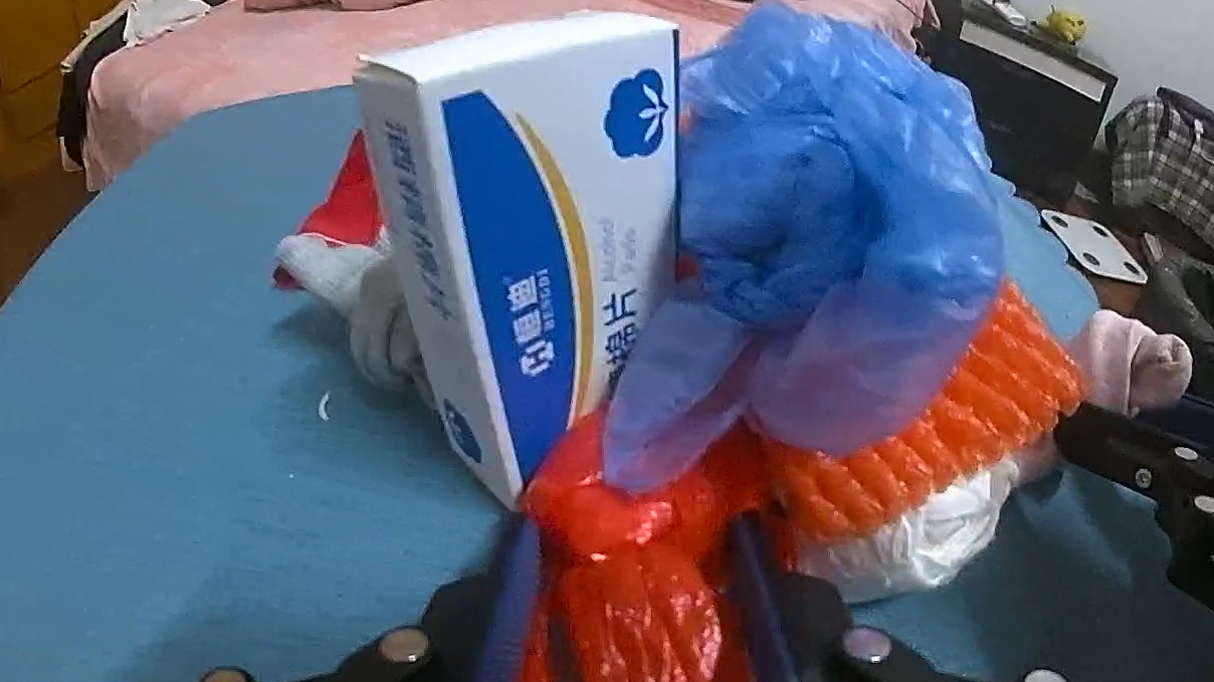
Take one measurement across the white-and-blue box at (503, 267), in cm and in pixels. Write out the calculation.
Actual size: about 5.5 cm
Edge pixels: (402, 291), (673, 228)
Size in the image = sqrt((673 - 402)^2 + (291 - 228)^2) = 278 px
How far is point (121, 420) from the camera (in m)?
0.157
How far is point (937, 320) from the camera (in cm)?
8.5
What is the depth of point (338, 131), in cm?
31.2
